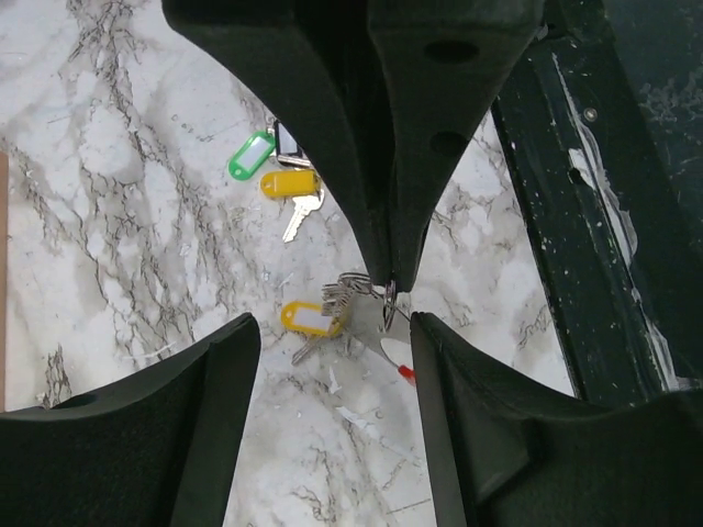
Operator: In the camera's view, which direction should the gripper travel to get farther from the yellow-tagged key at (287, 183), right or left?
Options: left | right
Robot: right
Operator: If the gripper moves right in the camera's view, relative to the green tag at (259, 145) is it heading away from it or toward it?
Options: away from it | toward it
Robot: away from it
Operator: Which of the green tag at (259, 145) or the yellow tag at (303, 317) survives longer if the picture is cropped upward from its bottom?
Options: the yellow tag | the green tag
Robot: the green tag
